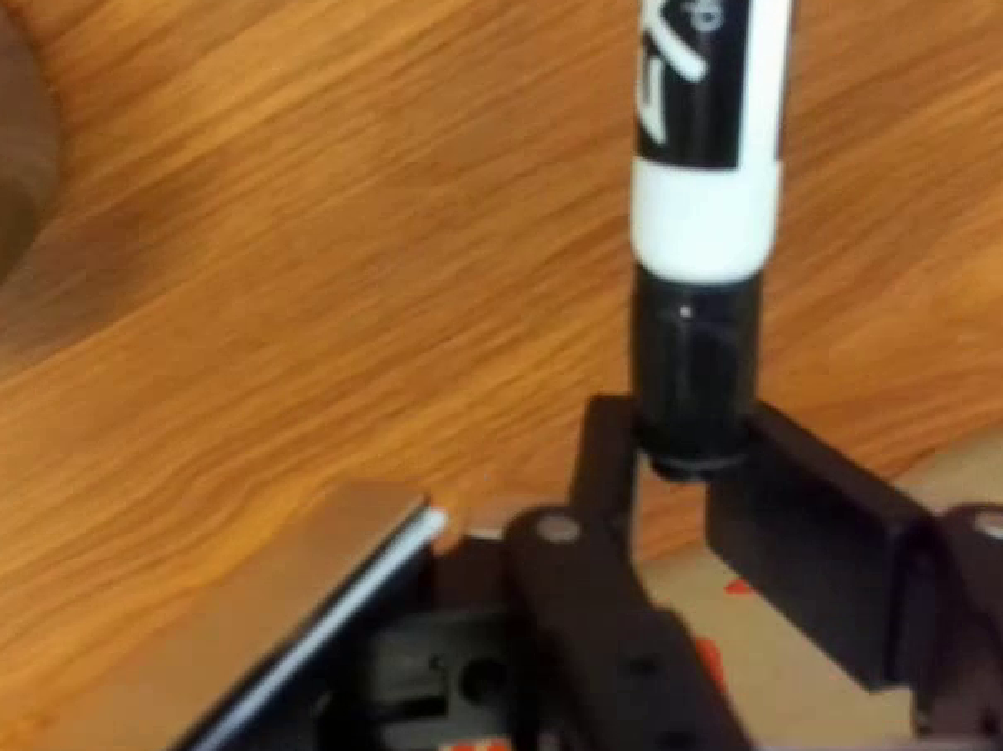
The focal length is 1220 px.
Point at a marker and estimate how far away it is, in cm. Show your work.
Location: (710, 55)
Edges: (638, 95), (781, 108)
Size in pixels = √((781 − 638)² + (108 − 95)²) = 144 px
Real size ≈ 1.6 cm
Depth = focal length × real size / size in pixels = 1220 × 1.6 / 144 = 13.6 cm
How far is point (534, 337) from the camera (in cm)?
28.9
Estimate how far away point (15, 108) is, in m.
0.242
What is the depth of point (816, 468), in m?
0.144
